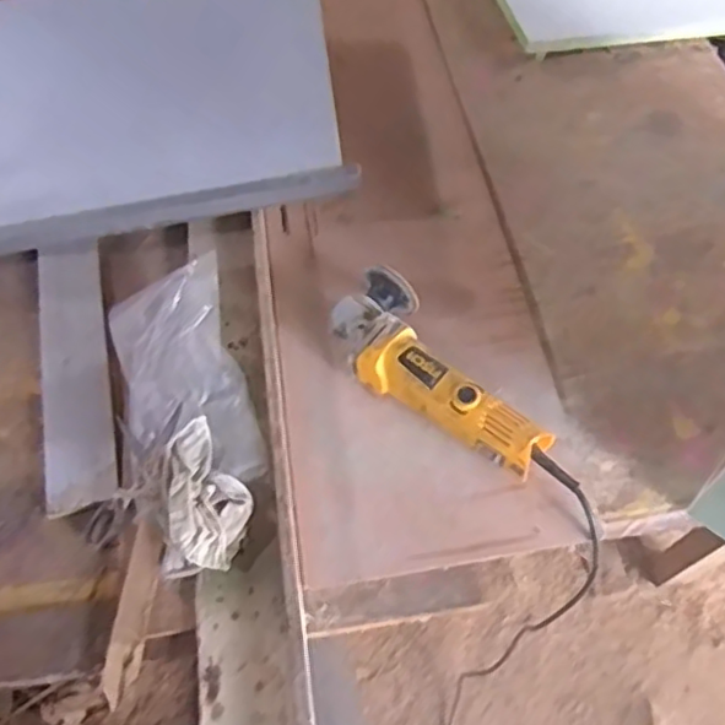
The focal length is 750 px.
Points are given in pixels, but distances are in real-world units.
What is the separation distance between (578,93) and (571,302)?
38.2 cm

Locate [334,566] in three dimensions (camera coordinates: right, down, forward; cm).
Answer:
(-2.5, 19.0, 71.6)

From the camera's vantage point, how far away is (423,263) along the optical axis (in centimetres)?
88.0

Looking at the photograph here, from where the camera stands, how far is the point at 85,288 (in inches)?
34.14

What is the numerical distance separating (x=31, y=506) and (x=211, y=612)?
21.3 cm

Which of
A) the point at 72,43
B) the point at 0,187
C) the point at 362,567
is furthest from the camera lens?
the point at 72,43

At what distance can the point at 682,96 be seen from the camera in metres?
1.06

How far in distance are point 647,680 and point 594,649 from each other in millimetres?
107

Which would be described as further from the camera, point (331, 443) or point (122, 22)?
point (122, 22)

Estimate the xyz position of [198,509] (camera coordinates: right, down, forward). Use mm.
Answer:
(-144, 129, 680)

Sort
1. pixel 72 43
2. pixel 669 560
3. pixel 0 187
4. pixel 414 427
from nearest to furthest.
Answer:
pixel 414 427
pixel 0 187
pixel 72 43
pixel 669 560

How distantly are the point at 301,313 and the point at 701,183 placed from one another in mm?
572

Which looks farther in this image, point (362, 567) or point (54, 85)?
point (54, 85)

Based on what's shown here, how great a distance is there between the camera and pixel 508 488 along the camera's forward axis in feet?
2.46

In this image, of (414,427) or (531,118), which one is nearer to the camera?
(414,427)

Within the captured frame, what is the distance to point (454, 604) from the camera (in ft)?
2.31

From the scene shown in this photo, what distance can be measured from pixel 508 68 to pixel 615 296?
16.75 inches

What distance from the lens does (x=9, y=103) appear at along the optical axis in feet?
3.25

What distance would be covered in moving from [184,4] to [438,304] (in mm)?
547

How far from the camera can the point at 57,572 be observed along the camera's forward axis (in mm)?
714

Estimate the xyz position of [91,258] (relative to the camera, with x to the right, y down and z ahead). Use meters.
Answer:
(-0.313, -0.122, 0.884)

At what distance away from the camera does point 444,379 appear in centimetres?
74.5

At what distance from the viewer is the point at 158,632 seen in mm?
682
